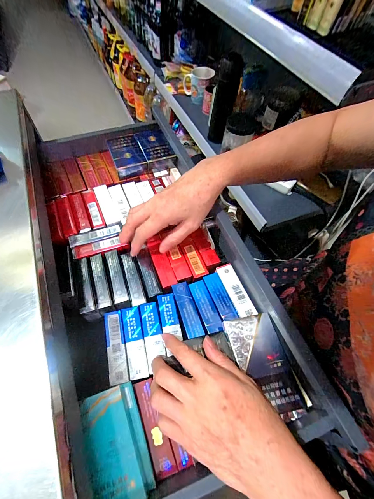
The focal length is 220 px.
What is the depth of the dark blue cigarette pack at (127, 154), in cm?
40.6
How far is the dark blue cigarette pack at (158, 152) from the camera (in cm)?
41.0
